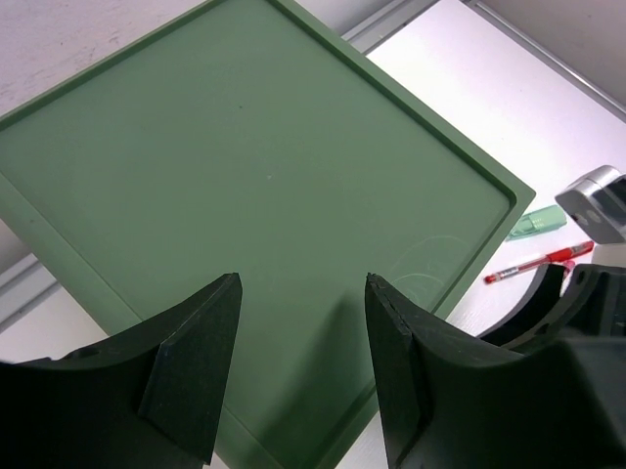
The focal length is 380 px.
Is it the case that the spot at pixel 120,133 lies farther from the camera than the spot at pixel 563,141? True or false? false
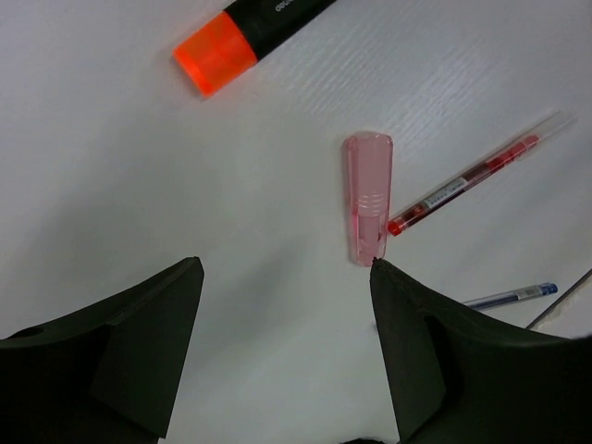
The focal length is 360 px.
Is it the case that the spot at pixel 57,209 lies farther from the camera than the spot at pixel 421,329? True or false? true
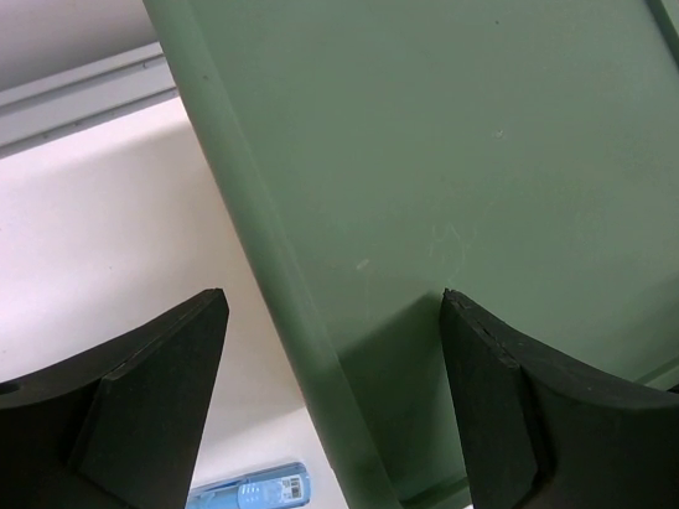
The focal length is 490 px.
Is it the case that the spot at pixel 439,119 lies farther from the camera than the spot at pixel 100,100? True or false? false
